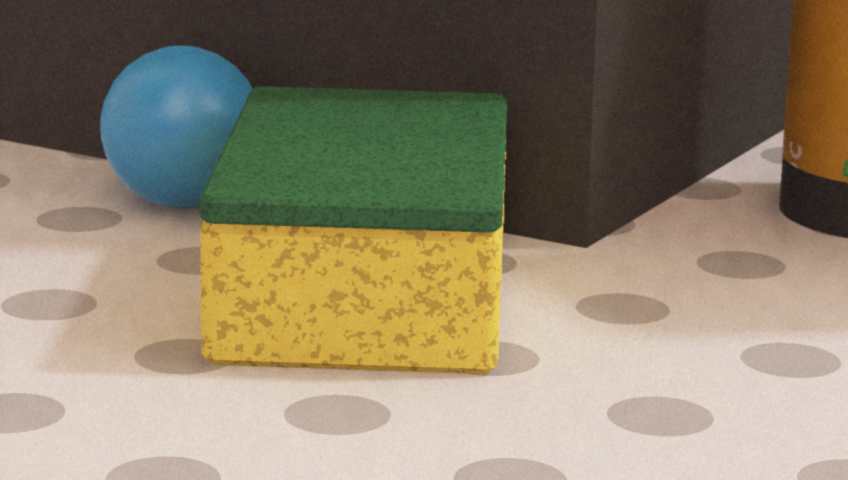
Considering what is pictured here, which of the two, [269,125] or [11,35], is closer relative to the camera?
[269,125]

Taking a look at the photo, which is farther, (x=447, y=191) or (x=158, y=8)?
(x=158, y=8)

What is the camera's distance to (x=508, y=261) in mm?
586

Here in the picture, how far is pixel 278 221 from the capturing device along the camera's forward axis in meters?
0.500

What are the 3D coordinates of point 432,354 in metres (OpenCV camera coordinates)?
(0.002, 0.025, 0.508)

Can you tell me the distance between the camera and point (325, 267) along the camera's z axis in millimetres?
503

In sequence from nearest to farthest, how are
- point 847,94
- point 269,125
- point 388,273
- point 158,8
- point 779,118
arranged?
point 388,273 < point 269,125 < point 847,94 < point 158,8 < point 779,118

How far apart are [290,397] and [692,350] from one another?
95mm

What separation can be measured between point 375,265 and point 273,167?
38 mm

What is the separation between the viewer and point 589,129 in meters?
0.588

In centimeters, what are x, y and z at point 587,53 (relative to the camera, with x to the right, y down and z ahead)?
(4.1, -4.7, 58.3)

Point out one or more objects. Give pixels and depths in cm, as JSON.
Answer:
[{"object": "ball", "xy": [171, 122], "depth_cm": 59.9}]

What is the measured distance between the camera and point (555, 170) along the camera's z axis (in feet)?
1.956

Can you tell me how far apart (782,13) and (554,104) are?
0.433 feet

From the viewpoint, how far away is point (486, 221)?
0.498 m

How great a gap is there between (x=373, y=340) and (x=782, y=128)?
24.4 cm

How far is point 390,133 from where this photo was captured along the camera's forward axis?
0.552 m

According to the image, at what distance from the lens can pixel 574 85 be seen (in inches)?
23.12
